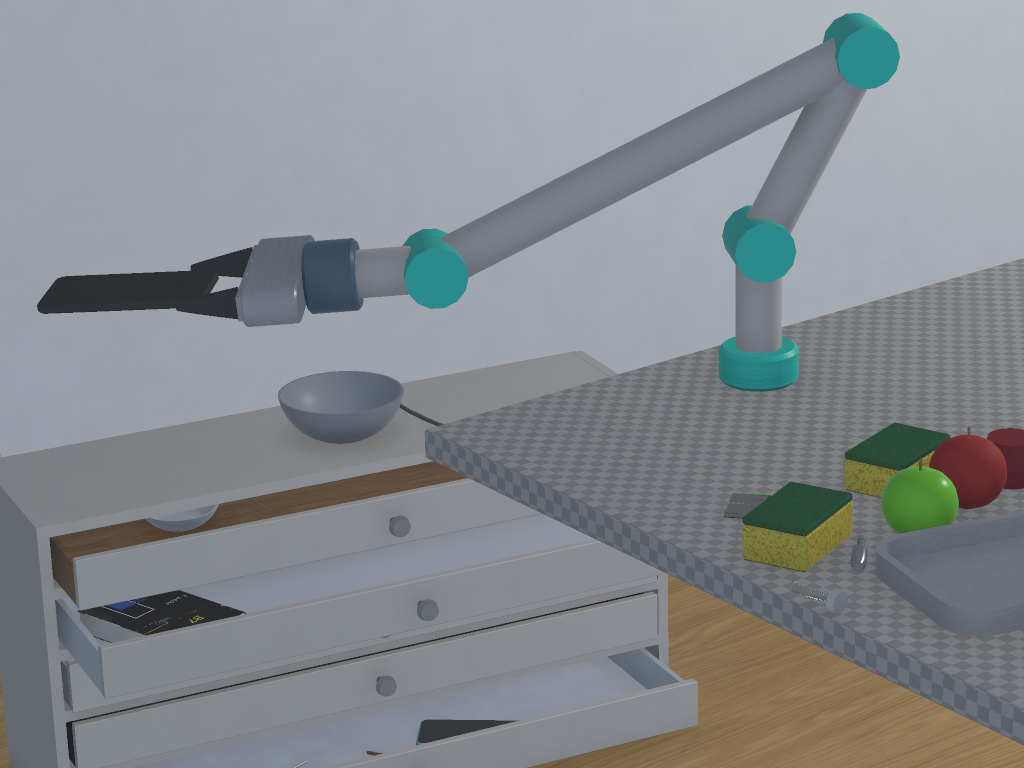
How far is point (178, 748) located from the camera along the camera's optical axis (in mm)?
3613

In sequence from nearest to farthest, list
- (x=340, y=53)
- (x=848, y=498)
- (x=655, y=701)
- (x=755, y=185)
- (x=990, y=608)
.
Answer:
(x=990, y=608)
(x=848, y=498)
(x=655, y=701)
(x=340, y=53)
(x=755, y=185)

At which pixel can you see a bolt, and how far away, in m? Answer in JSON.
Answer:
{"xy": [831, 598], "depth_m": 2.239}

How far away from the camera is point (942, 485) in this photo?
2357 mm

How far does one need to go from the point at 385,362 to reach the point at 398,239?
206 mm

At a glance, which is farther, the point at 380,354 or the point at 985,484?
the point at 380,354

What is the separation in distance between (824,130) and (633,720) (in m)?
1.31

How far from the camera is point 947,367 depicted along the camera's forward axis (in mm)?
2778

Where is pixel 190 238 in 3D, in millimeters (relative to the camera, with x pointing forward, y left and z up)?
(4394, 497, 225)

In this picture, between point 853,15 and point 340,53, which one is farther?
point 340,53

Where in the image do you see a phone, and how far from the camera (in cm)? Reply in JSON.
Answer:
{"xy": [125, 291], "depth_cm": 265.3}

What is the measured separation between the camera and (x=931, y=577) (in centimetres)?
230.1

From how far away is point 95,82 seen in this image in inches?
167.35

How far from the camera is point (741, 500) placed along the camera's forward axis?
8.105 ft

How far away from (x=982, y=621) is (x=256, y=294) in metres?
0.76

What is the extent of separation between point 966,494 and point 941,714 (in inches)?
59.58

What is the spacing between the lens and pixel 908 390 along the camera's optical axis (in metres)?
2.72

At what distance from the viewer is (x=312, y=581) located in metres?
3.68

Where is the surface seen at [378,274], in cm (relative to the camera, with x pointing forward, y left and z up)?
(262.2, 12.3, 10.1)
